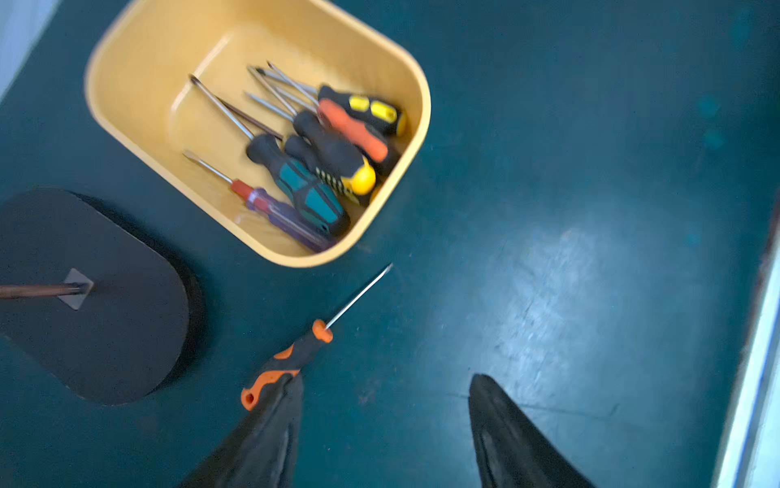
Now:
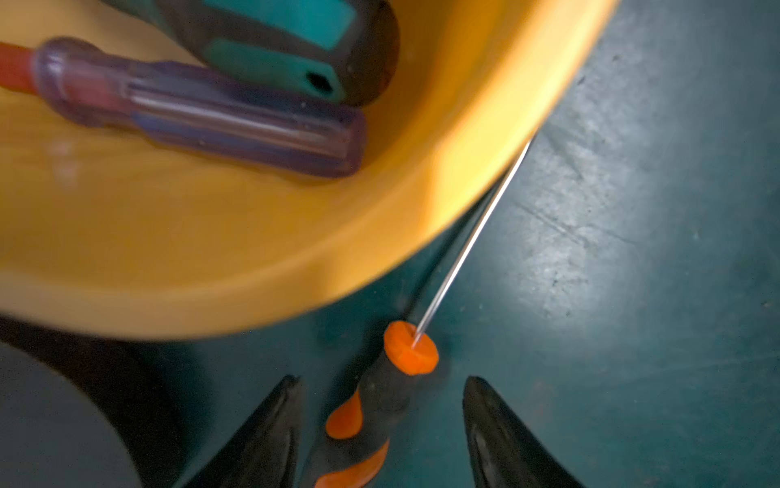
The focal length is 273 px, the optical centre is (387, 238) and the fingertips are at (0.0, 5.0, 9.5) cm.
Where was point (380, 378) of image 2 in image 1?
[306, 338]
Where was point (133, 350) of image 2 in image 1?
[197, 279]
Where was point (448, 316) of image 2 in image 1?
[340, 325]
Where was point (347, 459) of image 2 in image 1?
[278, 366]
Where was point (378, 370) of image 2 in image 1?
[306, 335]
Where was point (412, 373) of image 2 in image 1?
[321, 339]
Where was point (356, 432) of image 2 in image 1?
[286, 357]
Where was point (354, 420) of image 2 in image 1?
[287, 353]
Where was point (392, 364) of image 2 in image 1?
[313, 334]
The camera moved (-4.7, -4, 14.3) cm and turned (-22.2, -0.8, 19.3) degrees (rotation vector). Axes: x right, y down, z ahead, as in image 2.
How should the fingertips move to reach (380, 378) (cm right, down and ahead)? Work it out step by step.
Same point in image 1: (306, 338)
Lens distortion: small
With the camera's turn undone = (306, 338) rotated by (22.2, 0.8, -19.3) degrees = (334, 248)
Shift in y = 248 - 378 = -130 px
Pixels from centre = 248 - 238 = 10 px
Depth = (focal length × move down - pixels from centre × move ahead) / shift = (273 × (-4) - 10 × 14.3) / (-130) = (-1092 - 143) / (-130) = -1235 / (-130) = 9.5 cm
Right of the camera ≈ -0.2 cm
Down from the camera ≈ 4.5 cm
Offset = (right, down, depth) - fingertips = (-0.2, 4.5, 9.5) - (0.0, 5.0, 9.5) = (-0.2, -0.5, 0.0) cm
Between the fingers? yes
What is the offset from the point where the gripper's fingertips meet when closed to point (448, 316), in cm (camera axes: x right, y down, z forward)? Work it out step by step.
Same point in image 1: (340, 325)
Lens distortion: small, but non-square pixels can throw off triangulation
Depth by eye ≈ 10.1 cm
Right of the camera ≈ 2.3 cm
Down from the camera ≈ 2.7 cm
Offset = (right, down, depth) - fingertips = (2.3, 2.7, 10.1) - (0.0, 5.0, 9.5) = (2.3, -2.3, 0.6) cm
Between the fingers? no
